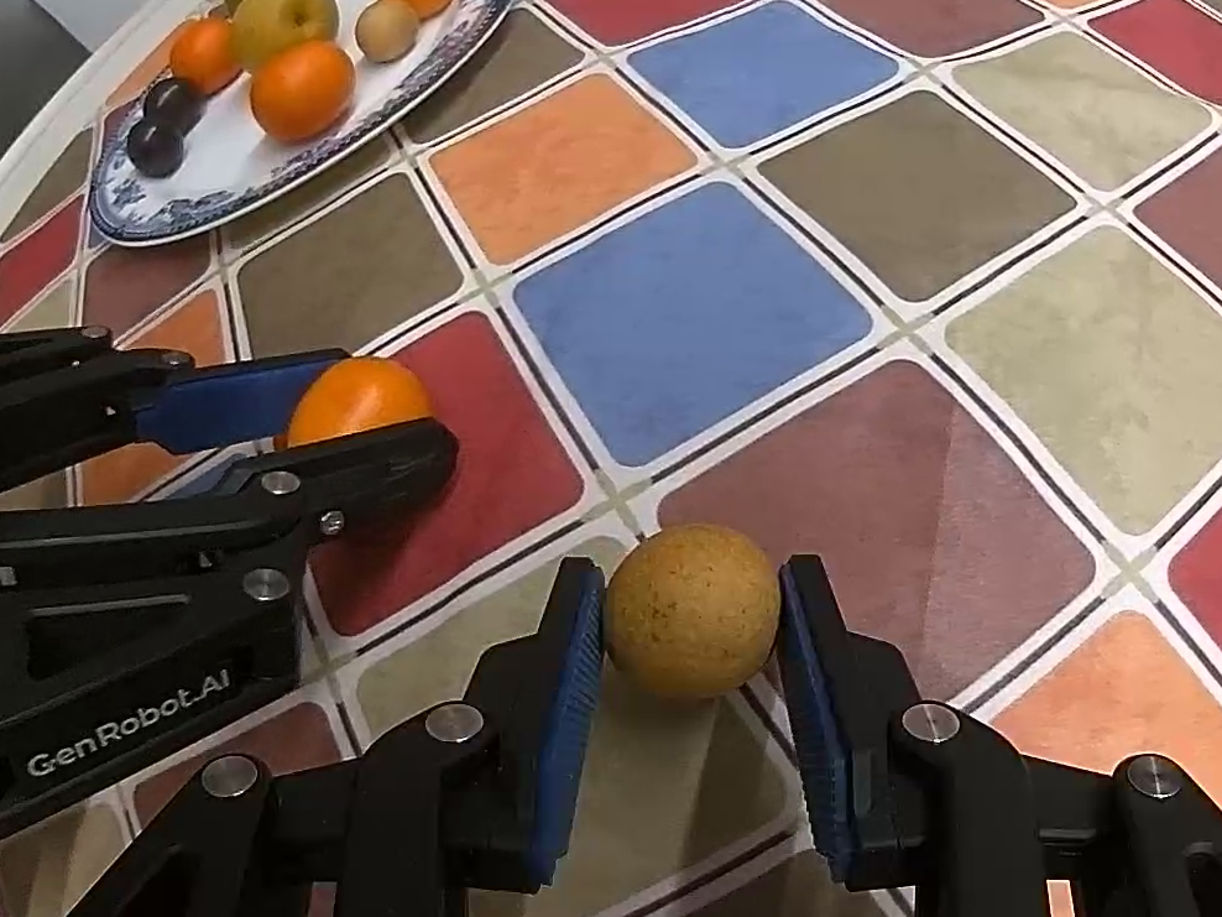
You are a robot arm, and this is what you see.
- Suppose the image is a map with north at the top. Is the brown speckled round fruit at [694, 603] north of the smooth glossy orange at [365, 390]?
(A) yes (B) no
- (B) no
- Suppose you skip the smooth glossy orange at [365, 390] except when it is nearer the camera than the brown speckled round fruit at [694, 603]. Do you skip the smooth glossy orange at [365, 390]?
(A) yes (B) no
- (A) yes
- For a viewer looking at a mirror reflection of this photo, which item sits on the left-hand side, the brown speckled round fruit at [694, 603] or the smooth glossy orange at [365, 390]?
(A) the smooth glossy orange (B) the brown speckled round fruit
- (B) the brown speckled round fruit
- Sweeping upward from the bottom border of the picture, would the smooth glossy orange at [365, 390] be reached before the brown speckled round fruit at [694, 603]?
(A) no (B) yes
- (A) no
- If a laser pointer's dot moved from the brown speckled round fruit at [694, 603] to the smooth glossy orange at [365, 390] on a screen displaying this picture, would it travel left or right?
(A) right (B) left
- (B) left
